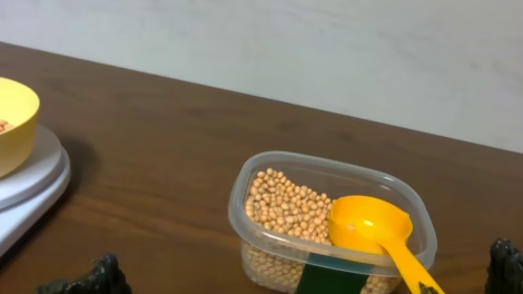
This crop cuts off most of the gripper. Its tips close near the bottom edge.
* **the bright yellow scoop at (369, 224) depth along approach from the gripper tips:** 0.17 metres
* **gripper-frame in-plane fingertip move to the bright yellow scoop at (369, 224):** Right 0.06 metres; down 0.09 metres
